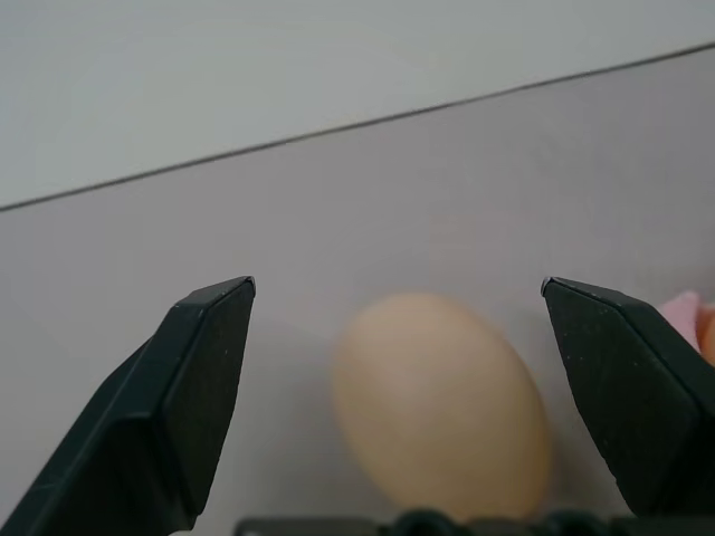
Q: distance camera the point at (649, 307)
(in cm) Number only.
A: 7.4
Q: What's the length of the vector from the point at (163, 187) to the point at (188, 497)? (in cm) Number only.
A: 13.3
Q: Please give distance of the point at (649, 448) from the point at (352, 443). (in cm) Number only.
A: 4.9
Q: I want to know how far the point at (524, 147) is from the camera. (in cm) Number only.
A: 15.1
